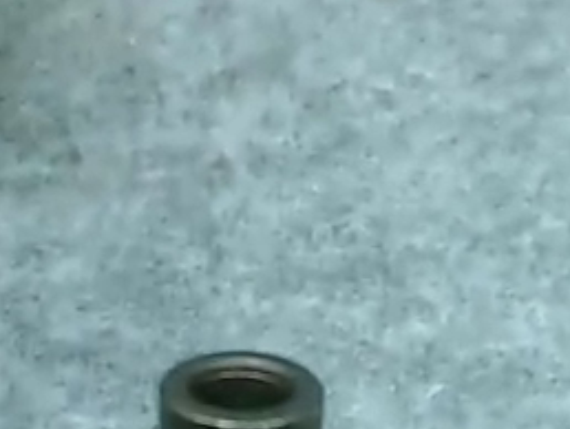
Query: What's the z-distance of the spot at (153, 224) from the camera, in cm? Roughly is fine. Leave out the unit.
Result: 16
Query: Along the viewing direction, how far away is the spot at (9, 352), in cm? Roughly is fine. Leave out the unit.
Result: 16
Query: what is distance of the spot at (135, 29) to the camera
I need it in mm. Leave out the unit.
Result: 167
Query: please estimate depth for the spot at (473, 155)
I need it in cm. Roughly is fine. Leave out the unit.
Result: 16
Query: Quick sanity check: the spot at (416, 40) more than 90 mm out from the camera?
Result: Yes.
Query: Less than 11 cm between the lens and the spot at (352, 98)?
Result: No.
